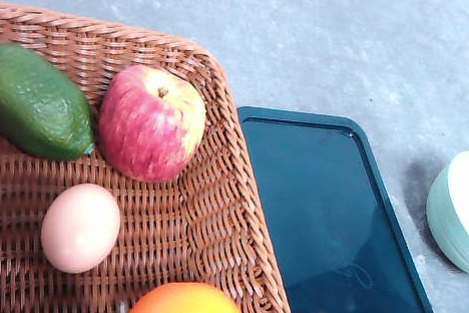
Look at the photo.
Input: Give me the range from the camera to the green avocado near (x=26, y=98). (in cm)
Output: 27.4cm
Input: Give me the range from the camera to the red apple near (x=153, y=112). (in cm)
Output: 28.5cm
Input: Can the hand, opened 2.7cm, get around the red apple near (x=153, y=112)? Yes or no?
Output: No
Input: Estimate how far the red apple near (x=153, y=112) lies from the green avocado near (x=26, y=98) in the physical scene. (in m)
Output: 0.075m
